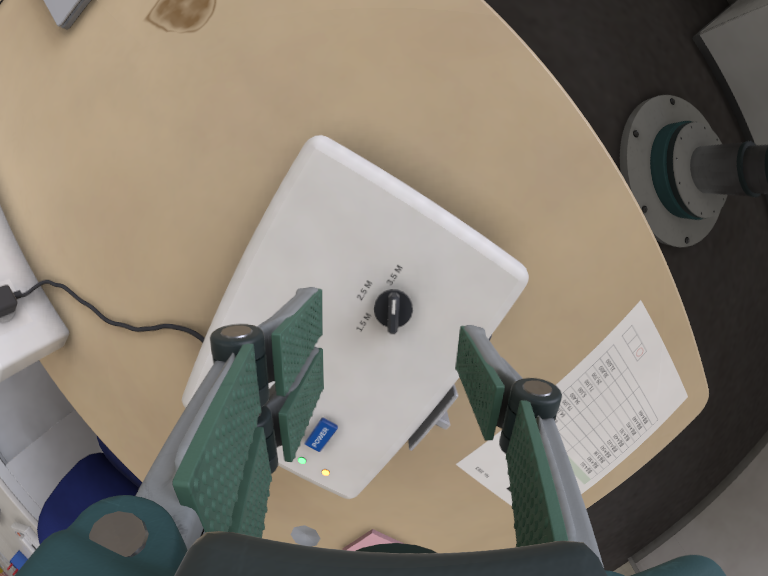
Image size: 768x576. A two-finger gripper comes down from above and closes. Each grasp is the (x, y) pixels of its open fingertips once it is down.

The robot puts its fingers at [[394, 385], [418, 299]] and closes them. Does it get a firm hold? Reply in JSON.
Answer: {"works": false, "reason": "slips"}

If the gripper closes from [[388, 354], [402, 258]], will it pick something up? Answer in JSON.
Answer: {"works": true}

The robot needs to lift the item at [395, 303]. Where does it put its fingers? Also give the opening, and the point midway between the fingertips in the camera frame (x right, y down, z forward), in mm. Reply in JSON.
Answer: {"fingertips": [[359, 309], [427, 308]], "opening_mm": 48, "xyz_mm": [7, 15, 255]}

